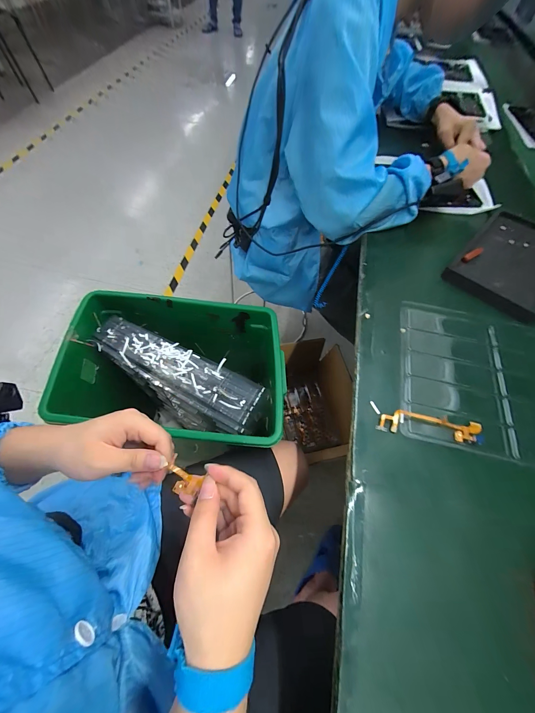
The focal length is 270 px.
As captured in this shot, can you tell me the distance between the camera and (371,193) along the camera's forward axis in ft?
1.60

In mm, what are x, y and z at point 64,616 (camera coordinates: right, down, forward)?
(-161, 206, 214)

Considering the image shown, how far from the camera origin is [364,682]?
0.786 ft

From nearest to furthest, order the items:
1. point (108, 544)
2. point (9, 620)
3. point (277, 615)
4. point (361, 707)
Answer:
point (9, 620) → point (361, 707) → point (108, 544) → point (277, 615)

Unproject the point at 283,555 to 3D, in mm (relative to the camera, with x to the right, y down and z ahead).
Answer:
(51, 646, 878)

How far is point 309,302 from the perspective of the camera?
2.851 ft

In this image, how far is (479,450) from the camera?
1.100 ft

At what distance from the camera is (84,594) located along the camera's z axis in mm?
238

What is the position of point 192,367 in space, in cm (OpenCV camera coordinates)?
(-16.0, 2.3, 57.1)

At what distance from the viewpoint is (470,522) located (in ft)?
0.99

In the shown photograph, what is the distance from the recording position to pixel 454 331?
432 mm

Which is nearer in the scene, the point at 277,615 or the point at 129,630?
the point at 129,630

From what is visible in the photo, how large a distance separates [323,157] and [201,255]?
3.976 ft

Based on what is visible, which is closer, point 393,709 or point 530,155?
point 393,709

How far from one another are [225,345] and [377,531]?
54.2 centimetres

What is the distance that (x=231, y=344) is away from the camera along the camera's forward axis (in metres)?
0.72

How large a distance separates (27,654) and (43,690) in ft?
0.09

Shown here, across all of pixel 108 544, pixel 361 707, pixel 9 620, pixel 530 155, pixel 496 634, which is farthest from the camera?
pixel 530 155

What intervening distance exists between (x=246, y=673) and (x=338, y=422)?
2.578ft

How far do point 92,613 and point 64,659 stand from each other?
0.04 m

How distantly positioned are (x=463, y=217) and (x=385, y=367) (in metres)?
0.48

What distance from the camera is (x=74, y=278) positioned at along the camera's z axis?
152.2 centimetres

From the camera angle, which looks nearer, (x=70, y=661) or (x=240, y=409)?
(x=70, y=661)
